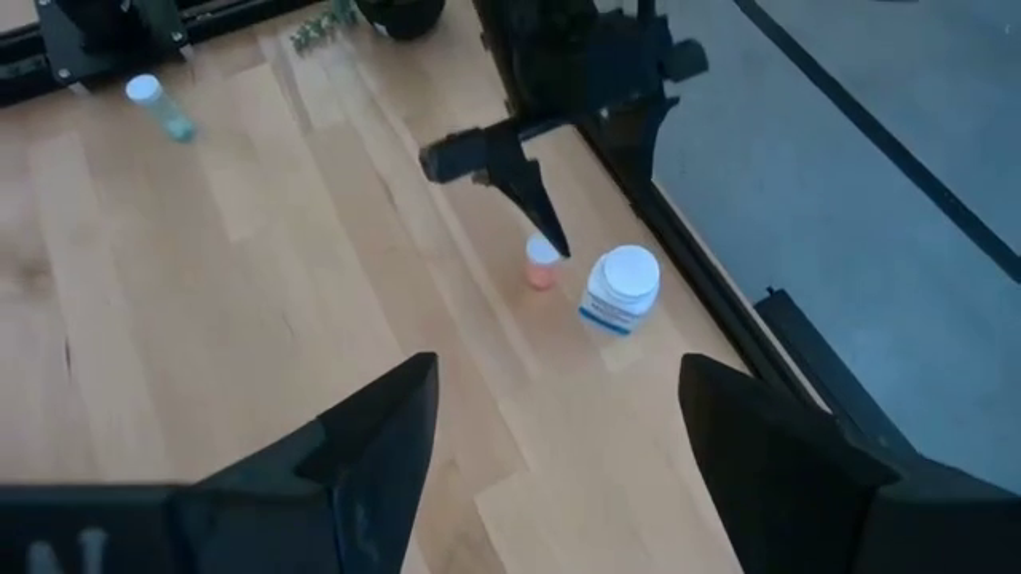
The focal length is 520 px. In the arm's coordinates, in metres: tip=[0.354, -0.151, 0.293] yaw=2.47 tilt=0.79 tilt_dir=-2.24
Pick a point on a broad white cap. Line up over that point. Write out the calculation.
Broad white cap: pixel (629, 263)
Spot straight below the gripper: (521, 479)
Offset right in the image ~ 0.073 m
Offset up in the image ~ 0.136 m
Image right, in the arm's axes = (cos(yaw), sin(yaw)) = (cos(2.47), sin(2.47)) = (-0.783, 0.622)
Image up, in the arm's axes = (-sin(yaw), cos(yaw)) = (-0.622, -0.783)
Move = offset right * image right + offset up * image up = 0.073 * (-0.783, 0.622) + 0.136 * (-0.622, -0.783) = (-0.142, -0.061) m
Goal = tip + move = (0.354, -0.151) + (-0.142, -0.061) = (0.212, -0.212) m
Length of the move = sqrt((-0.142)**2 + (-0.061)**2) = 0.155 m
Lined up to begin with (within 0.02 m)? 0.155 >= 0.02, so no
